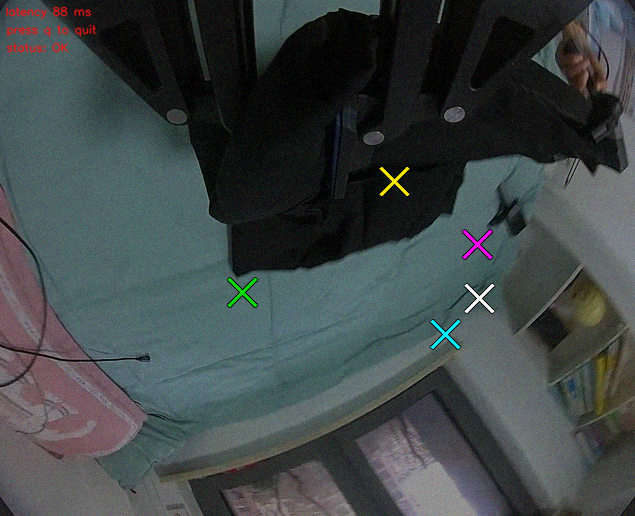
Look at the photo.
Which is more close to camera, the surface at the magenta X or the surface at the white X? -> Looks like the surface at the magenta X.
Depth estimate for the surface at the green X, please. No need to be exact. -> I'd say 21 in.
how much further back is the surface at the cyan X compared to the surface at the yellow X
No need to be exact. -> Just about 29 in.
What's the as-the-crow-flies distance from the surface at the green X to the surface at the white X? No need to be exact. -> I get 45 in.
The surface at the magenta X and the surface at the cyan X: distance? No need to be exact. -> About 19 in apart.
